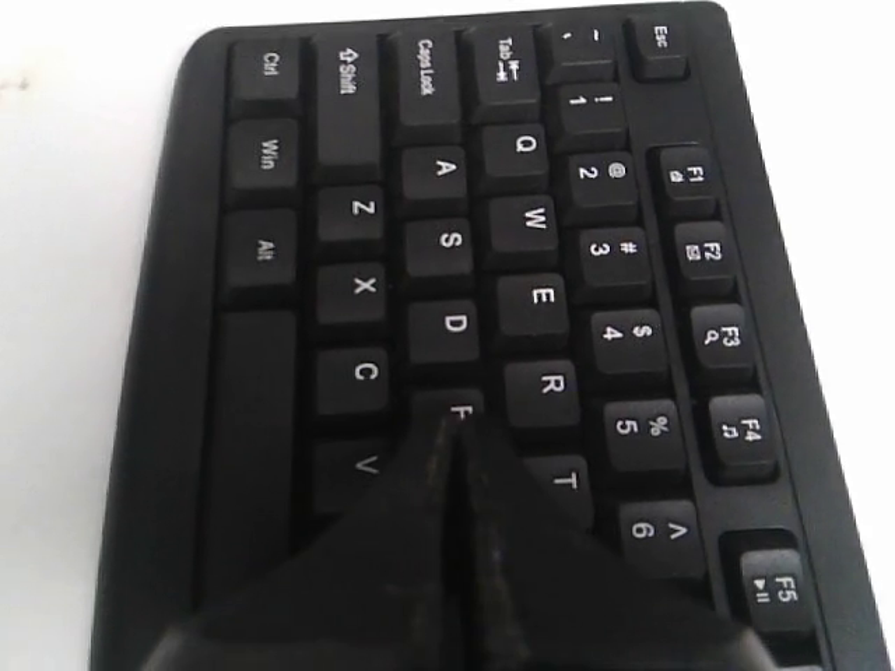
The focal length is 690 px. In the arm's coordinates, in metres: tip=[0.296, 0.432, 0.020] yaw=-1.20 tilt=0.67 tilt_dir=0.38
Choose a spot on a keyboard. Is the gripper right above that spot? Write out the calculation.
Keyboard: at (501, 215)
Going straight down, the gripper lands at: (453, 503)
Error right in the picture ≈ 0.010 m
Error up in the picture ≈ 0.062 m
Picture right, in the arm's axes = (cos(yaw), sin(yaw)) = (cos(-1.20), sin(-1.20)) = (0.362, -0.932)
Picture up, in the arm's axes = (-sin(yaw), cos(yaw)) = (0.932, 0.362)
Move = error right * picture right + error up * picture up = 0.010 * (0.362, -0.932) + 0.062 * (0.932, 0.362) = (0.061, 0.013) m
New position = tip + move = (0.296, 0.432) + (0.061, 0.013) = (0.357, 0.445) m
Length of the move = sqrt(0.061^2 + 0.013^2) = 0.062 m
Lined up (within 0.02 m)? 0.062 >= 0.02, so no
